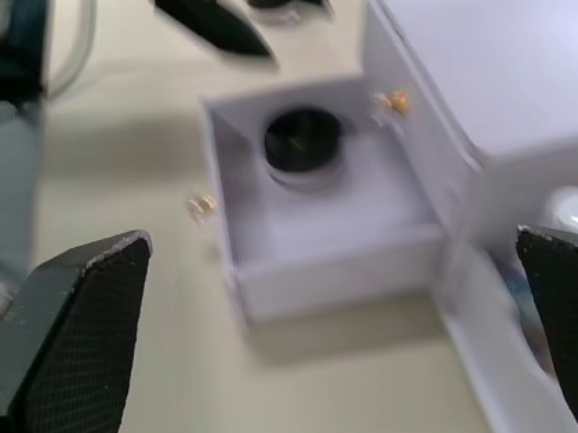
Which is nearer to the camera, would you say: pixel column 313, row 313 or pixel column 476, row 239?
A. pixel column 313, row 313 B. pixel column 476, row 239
B
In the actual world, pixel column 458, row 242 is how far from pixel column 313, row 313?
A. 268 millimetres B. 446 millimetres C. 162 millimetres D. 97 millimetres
D
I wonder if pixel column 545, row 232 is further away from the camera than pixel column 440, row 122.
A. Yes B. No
B
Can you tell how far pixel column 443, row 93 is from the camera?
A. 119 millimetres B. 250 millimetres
B
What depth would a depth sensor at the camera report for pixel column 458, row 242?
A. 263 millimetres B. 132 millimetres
A
